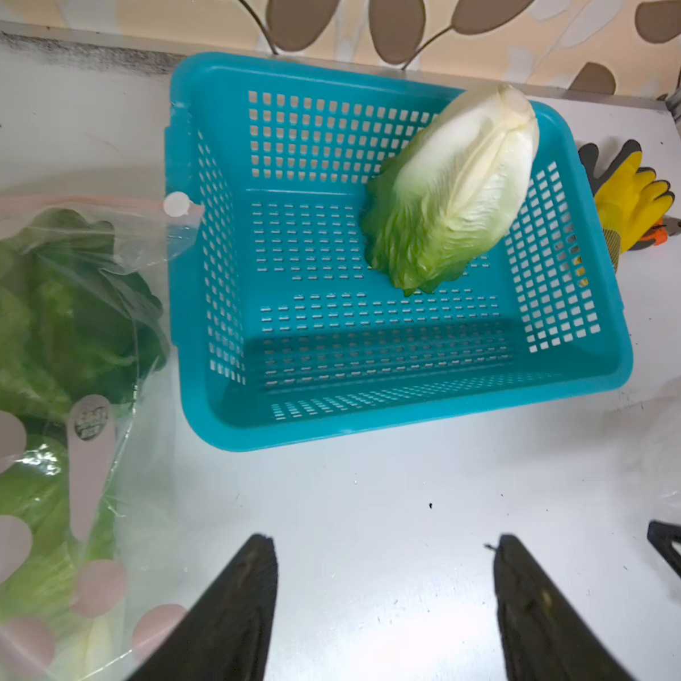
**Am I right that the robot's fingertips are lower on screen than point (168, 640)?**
No.

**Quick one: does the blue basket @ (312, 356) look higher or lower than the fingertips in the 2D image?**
The blue basket @ (312, 356) is higher in the 2D image.

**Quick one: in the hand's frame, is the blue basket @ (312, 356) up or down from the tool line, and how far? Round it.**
The up/down move of the end effector in its own frame that lines it up with the blue basket @ (312, 356) is 8 cm down.

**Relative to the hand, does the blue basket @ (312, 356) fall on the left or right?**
The lateral correction needed for the blue basket @ (312, 356) is to the left.

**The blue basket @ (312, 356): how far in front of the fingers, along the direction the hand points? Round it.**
Along the gripper's pointing direction, the blue basket @ (312, 356) lies ahead of the fingertips by 24 cm.

